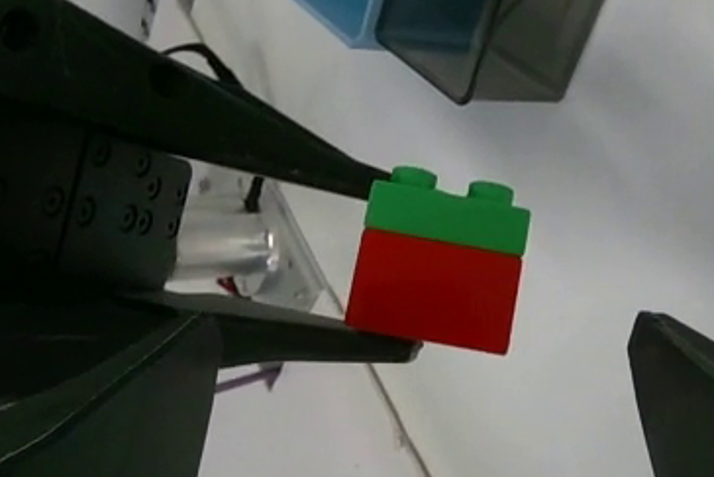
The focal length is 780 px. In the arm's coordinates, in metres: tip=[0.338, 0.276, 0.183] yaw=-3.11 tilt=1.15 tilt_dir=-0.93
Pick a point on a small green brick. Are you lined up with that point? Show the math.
Small green brick: pixel (408, 205)
Where the gripper would land if lowered straight down: (476, 321)
Gap right in the picture ≈ -0.007 m
Gap up in the picture ≈ 0.023 m
Picture right, in the arm's axes = (cos(yaw), sin(yaw)) = (cos(-3.11), sin(-3.11)) = (-1.000, -0.032)
Picture up, in the arm's axes = (-sin(yaw), cos(yaw)) = (0.032, -1.000)
Move = gap right * picture right + gap up * picture up = -0.007 * (-1.000, -0.032) + 0.023 * (0.032, -1.000) = (0.008, -0.023) m
New position = tip + move = (0.338, 0.276) + (0.008, -0.023) = (0.346, 0.253) m
Length of the move = sqrt(0.008^2 + (-0.023)^2) = 0.024 m
Lined up (within 0.02 m)? 0.024 >= 0.02, so no
